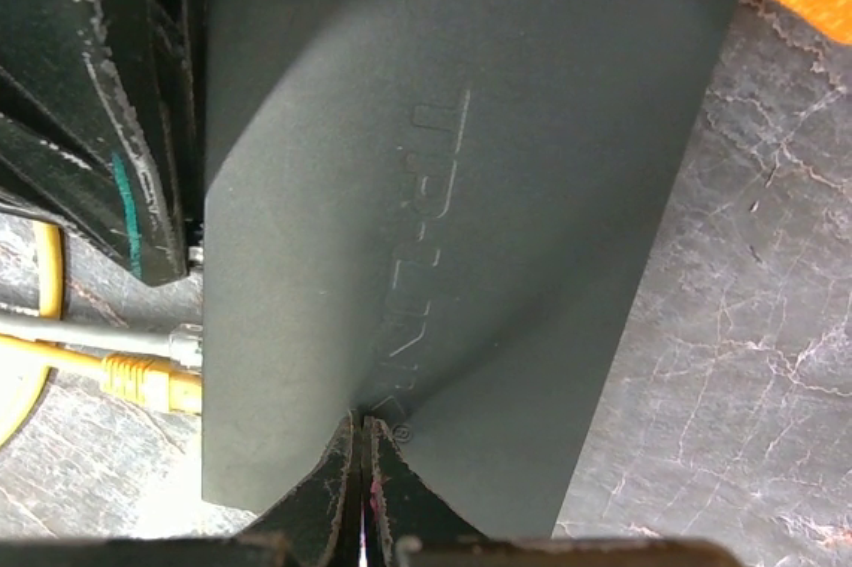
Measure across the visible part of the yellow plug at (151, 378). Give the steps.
Real size ~ 1.4 cm
Opposite edges: (149, 408), (154, 359)
Apparent size = sqrt((154 - 149)**2 + (408 - 359)**2) = 49 px
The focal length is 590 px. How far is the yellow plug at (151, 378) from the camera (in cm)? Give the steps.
Depth = focal length * real size / apparent size = 590 * 1.4 / 49 = 16.9 cm
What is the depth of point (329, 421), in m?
0.152
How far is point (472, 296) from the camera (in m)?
0.133
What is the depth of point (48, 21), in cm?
8.2
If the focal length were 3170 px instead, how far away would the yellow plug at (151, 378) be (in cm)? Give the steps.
Depth = focal length * real size / apparent size = 3170 * 1.4 / 49 = 90.6 cm
